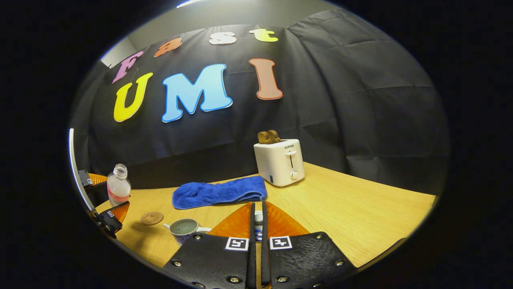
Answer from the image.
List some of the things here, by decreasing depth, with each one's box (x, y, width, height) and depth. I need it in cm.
- blue letter M: [162, 64, 70, 58], 56.9 cm
- white toaster: [254, 139, 51, 48], 40.3 cm
- blue towel: [172, 176, 95, 34], 38.9 cm

